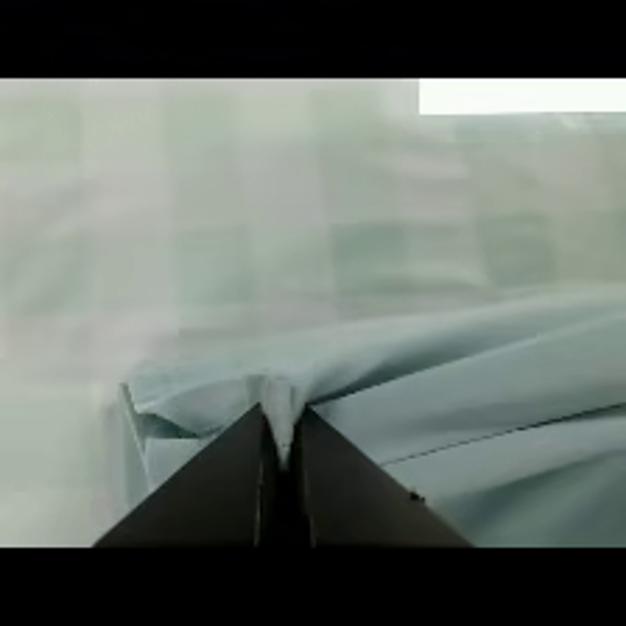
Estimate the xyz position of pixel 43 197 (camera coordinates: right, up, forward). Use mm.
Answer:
(-118, 60, 318)

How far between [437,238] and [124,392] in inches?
6.57

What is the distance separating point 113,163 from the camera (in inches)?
12.88

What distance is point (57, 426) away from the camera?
0.952 feet

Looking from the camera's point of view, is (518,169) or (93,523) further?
(518,169)

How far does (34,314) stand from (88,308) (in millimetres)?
24

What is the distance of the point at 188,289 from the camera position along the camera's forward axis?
313mm

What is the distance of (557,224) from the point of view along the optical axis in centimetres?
34.1

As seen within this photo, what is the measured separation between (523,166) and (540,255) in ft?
0.165

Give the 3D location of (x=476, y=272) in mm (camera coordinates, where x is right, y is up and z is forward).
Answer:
(91, 25, 329)

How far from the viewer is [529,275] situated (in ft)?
1.086

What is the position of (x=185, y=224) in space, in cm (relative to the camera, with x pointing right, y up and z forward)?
(-5.1, 4.7, 32.2)

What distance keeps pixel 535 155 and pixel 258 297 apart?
166 millimetres

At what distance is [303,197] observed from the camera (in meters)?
0.332

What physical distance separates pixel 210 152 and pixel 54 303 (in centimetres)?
10.6

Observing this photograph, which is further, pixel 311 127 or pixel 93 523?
pixel 311 127

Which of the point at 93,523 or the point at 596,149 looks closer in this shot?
the point at 93,523

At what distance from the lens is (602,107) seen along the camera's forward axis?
36.4cm

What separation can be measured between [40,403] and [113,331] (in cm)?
4.4

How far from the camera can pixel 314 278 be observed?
32.1cm

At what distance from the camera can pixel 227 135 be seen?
33.7 centimetres
